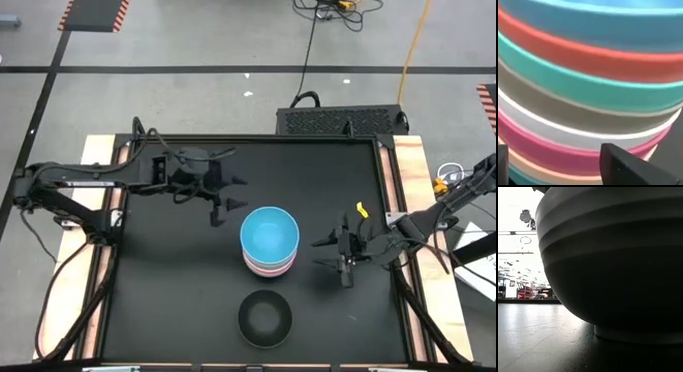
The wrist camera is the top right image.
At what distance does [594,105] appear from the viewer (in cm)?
14.9

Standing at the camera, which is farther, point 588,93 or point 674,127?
point 674,127

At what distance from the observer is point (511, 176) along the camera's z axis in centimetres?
21.6

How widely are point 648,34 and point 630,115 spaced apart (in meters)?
0.049

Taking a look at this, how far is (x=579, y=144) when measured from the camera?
0.170 m

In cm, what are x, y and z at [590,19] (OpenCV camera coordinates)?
(-0.1, -3.0, 11.8)

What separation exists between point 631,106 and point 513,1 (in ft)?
0.262

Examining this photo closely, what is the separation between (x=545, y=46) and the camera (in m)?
0.132

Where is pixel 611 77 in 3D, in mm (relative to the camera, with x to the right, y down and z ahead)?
(9, -7, 137)

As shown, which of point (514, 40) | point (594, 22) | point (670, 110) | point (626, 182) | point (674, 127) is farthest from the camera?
point (674, 127)

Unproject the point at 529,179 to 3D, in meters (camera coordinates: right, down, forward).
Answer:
(-0.046, 0.066, 0.201)

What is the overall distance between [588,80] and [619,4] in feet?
0.432

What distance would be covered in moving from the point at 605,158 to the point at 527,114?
78mm

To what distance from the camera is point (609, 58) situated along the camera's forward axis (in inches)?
5.10

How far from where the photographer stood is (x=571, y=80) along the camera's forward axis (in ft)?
0.459

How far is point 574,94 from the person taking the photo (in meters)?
0.146

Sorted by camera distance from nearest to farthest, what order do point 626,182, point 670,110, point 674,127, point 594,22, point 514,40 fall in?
1. point 626,182
2. point 594,22
3. point 514,40
4. point 670,110
5. point 674,127

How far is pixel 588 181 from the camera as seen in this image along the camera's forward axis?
19.5 centimetres

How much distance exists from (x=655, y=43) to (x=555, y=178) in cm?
11.6

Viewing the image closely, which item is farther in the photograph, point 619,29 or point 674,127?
point 674,127

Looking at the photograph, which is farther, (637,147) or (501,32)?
(637,147)

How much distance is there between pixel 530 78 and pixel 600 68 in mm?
40

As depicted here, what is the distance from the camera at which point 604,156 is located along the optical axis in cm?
10.2
